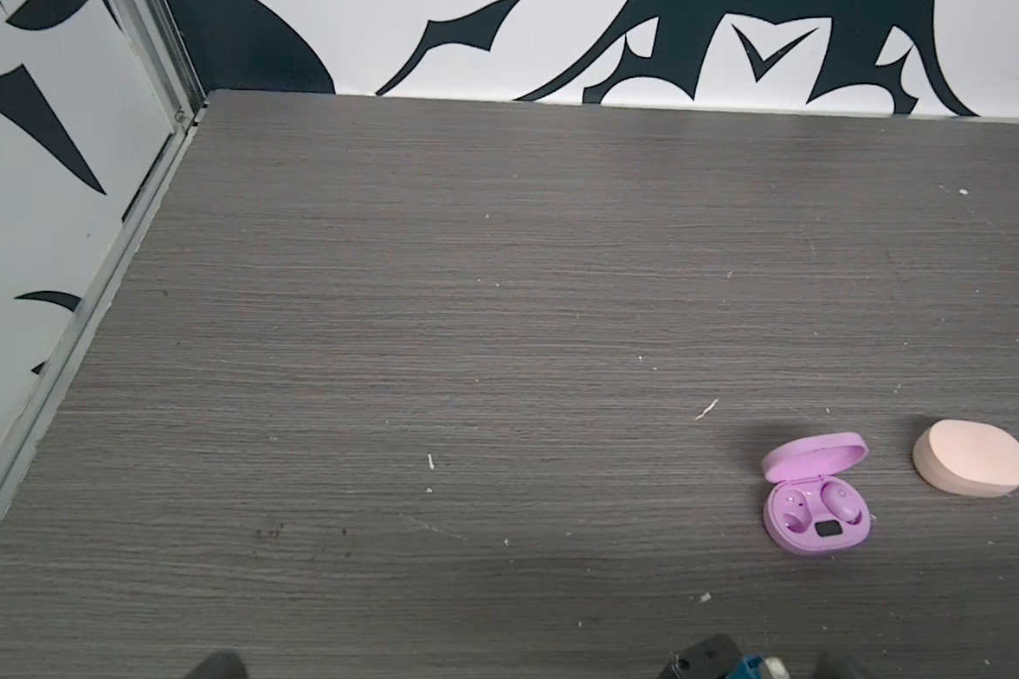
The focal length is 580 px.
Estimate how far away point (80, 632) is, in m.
0.308
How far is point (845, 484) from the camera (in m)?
0.350
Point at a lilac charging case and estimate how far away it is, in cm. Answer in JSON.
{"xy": [815, 515], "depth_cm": 34.2}
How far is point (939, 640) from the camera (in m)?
0.320
